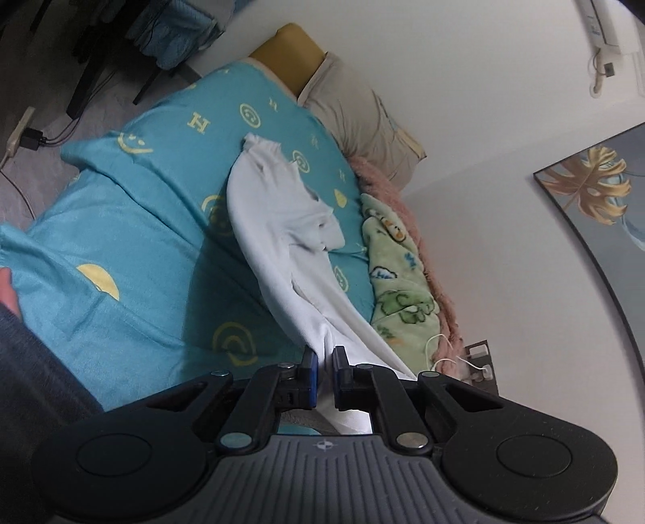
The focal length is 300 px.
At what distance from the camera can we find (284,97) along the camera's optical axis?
87.3 cm

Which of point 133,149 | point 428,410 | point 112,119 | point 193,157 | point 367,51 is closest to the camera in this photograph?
point 428,410

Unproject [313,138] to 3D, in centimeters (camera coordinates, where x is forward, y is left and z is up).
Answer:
(93.9, 4.9, 48.9)

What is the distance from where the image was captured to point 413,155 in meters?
1.30

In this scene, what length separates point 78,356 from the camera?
0.678ft

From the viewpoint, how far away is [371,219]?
3.244ft

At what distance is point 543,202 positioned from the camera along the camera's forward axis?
1.03 metres

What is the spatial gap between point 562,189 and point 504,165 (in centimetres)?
38.3

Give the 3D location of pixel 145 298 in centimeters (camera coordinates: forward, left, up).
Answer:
(29.6, 20.7, -1.9)

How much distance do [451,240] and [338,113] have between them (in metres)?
0.73

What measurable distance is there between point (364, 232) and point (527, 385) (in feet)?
2.45

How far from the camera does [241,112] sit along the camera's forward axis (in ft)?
2.04

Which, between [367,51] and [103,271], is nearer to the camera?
[103,271]

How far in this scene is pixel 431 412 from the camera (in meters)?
0.08

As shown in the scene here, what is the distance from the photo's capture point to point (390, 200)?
3.483 ft

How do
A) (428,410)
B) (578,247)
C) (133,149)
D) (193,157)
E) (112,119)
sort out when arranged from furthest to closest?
1. (578,247)
2. (112,119)
3. (193,157)
4. (133,149)
5. (428,410)

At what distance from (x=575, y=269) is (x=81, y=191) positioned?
1.34 metres

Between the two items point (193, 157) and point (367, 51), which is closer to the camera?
point (193, 157)

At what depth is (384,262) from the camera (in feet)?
3.01

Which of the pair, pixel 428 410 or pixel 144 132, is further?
pixel 144 132

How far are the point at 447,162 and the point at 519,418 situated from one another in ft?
5.32

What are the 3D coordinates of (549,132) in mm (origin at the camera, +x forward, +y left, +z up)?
(1158, -1207, 816)

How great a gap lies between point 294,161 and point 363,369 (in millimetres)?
743
